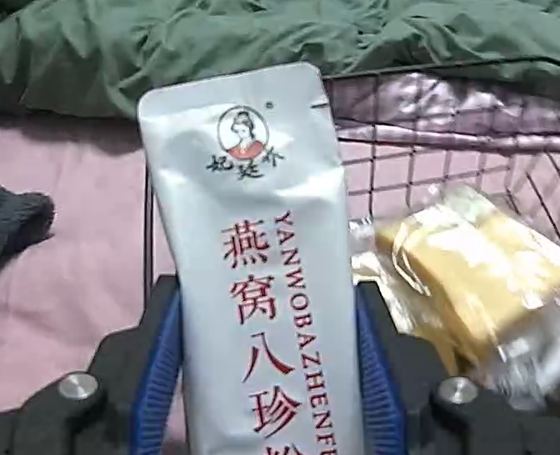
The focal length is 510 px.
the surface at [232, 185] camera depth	13cm.
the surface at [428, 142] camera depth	45cm.
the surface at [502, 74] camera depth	44cm.
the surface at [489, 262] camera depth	26cm.
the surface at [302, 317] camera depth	12cm.
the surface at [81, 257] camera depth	36cm.
